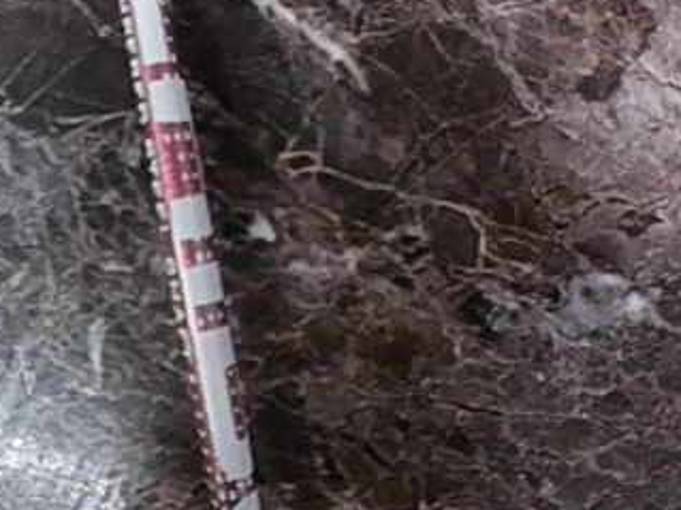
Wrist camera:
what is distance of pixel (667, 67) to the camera around 0.108 metres
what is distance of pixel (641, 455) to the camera around 0.115 metres
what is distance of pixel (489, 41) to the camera around 0.106 metres
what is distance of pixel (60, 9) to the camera around 0.102 metres
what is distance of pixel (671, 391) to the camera around 0.114 metres
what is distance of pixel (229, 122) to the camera around 0.106 metres
